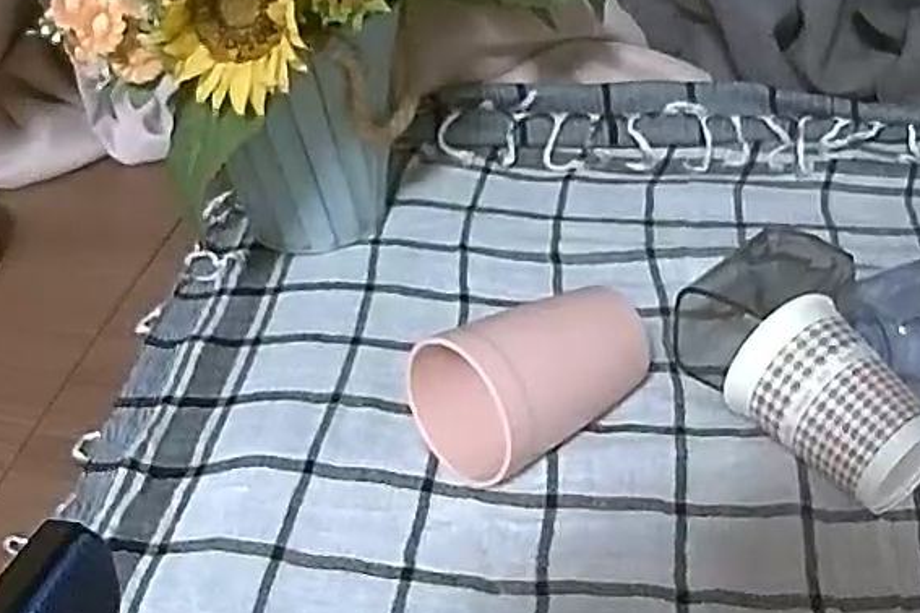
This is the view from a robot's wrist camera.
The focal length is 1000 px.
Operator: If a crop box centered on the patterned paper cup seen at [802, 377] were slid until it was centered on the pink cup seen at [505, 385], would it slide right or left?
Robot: Left.
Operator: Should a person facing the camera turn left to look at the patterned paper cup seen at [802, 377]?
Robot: Yes.
